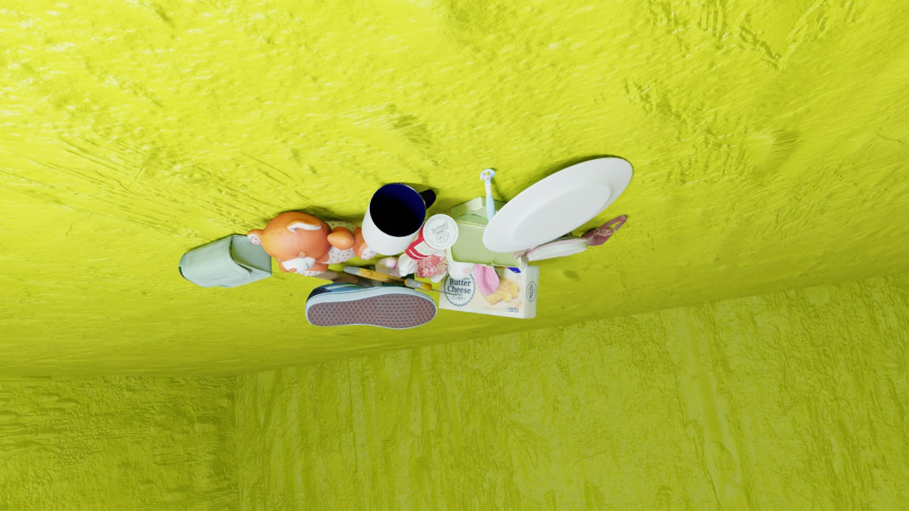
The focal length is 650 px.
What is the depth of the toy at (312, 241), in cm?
98.7
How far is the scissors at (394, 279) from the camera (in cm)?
121.5
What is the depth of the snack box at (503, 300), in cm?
134.0
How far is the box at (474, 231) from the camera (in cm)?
108.8
